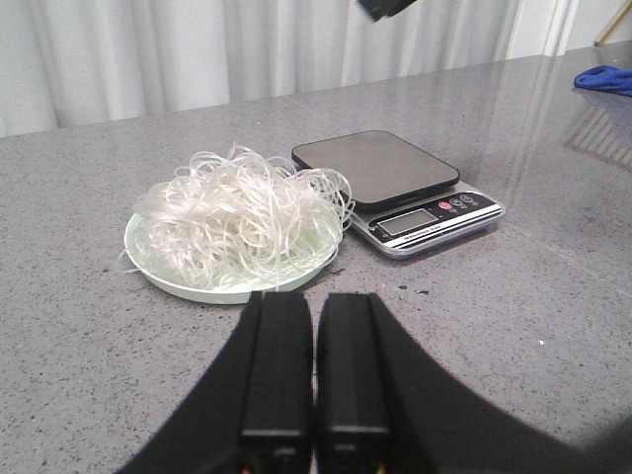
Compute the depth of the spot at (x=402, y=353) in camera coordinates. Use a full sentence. As far as I can tell, the spot at (x=402, y=353) is 88mm from the camera.
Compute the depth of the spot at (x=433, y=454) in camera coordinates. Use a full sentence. As far as I can tell, the spot at (x=433, y=454) is 62mm from the camera.
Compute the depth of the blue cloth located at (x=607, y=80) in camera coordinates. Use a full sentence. As far as I can tell, the blue cloth located at (x=607, y=80) is 880mm from the camera.
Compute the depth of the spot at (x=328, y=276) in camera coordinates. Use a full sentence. As far as I can tell, the spot at (x=328, y=276) is 396mm from the camera.
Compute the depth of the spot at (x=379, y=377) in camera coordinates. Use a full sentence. As far as I can tell, the spot at (x=379, y=377) is 87mm from the camera.
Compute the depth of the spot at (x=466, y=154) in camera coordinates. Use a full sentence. As far as I can tell, the spot at (x=466, y=154) is 620mm from the camera.
